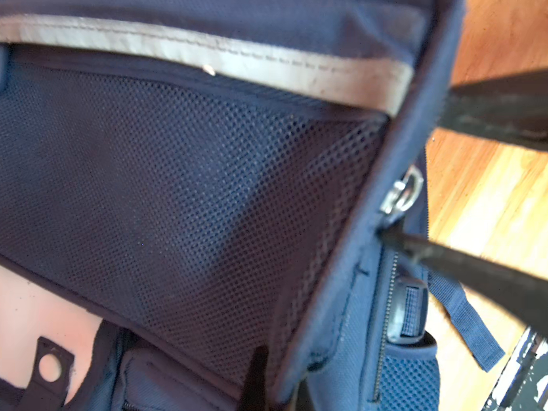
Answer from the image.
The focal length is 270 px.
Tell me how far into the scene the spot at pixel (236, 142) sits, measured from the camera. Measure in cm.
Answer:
8.3
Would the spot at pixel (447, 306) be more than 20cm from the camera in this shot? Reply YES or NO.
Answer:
YES
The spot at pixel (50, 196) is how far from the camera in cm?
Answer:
13.2
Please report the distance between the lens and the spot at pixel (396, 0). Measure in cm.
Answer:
6.5
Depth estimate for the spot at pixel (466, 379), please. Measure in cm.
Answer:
23.8
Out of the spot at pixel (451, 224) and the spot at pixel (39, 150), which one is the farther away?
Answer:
spot at pixel (451, 224)
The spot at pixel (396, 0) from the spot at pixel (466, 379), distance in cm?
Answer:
29.6
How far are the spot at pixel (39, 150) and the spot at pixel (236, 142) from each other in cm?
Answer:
11.6
